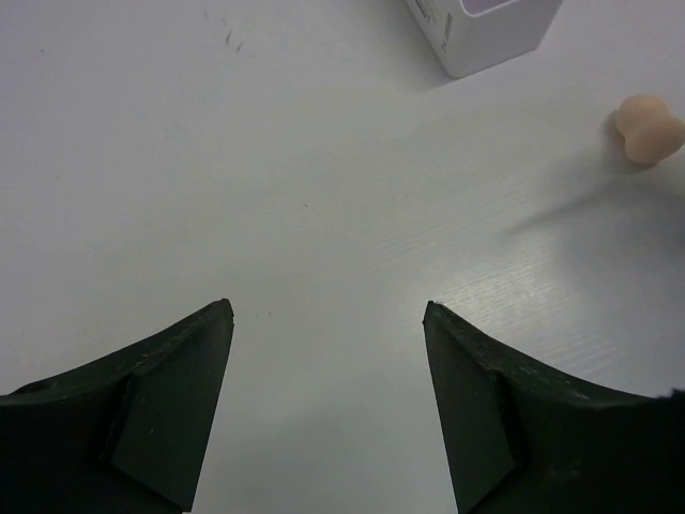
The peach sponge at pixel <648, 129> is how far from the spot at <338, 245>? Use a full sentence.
The estimated distance from the peach sponge at pixel <648, 129> to the spot at <338, 245> is 249 millimetres.
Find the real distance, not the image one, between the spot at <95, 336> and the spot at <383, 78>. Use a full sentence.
The actual distance between the spot at <95, 336> and the spot at <383, 78> is close to 328 millimetres.
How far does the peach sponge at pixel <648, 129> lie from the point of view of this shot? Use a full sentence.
Seen from the camera, the peach sponge at pixel <648, 129> lies at a depth of 310 millimetres.
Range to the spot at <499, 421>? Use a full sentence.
From the viewpoint of this photo, the spot at <499, 421> is 77 millimetres away.
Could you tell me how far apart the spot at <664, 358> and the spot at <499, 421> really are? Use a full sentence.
A string stretched from the spot at <664, 358> to the spot at <499, 421> would measure 296 millimetres.
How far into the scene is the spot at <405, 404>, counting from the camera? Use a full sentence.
Relative to the camera, the spot at <405, 404> sits at a depth of 301 millimetres.
